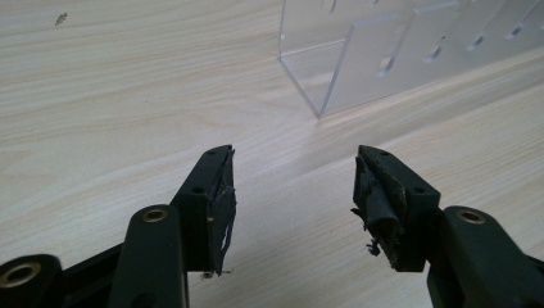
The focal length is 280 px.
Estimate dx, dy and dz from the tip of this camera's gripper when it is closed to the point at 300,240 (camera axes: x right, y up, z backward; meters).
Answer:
(0.005, -0.037, -0.029)

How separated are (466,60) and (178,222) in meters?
0.232

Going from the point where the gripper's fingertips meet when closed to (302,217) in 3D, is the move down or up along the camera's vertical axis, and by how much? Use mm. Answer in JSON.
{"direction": "down", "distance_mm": 26}

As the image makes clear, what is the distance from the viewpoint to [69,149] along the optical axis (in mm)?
159

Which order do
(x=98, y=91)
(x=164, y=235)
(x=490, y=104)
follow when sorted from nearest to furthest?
1. (x=164, y=235)
2. (x=98, y=91)
3. (x=490, y=104)

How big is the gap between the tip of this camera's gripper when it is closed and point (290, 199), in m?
0.044

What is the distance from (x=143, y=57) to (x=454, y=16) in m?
0.201

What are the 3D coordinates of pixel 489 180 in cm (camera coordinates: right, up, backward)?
(13.5, -1.6, -17.2)

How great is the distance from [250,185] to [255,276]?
0.157ft

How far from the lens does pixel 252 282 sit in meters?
0.131

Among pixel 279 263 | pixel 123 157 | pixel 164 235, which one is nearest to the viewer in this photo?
pixel 164 235

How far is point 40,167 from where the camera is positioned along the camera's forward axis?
0.499 feet

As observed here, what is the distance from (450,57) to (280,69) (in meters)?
0.118

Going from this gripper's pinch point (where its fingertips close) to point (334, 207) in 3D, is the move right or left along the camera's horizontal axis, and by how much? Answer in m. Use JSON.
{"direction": "right", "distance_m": 0.025}

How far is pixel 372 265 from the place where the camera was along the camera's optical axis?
139mm

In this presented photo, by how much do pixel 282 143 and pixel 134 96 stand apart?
0.338 feet

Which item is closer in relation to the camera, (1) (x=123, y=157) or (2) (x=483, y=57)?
(1) (x=123, y=157)

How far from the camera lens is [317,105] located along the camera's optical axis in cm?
19.0

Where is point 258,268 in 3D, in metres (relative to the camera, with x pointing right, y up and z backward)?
(-0.007, -0.055, -0.134)

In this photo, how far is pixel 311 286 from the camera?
13.2cm

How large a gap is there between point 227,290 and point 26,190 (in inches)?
4.65

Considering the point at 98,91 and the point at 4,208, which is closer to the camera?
the point at 4,208

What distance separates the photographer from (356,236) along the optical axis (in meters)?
0.146

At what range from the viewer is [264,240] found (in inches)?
5.57

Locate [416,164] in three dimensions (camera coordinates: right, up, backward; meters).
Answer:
(0.090, -0.007, -0.173)

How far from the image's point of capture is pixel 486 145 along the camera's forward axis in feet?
0.609

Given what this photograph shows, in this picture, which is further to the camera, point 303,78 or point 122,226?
point 303,78
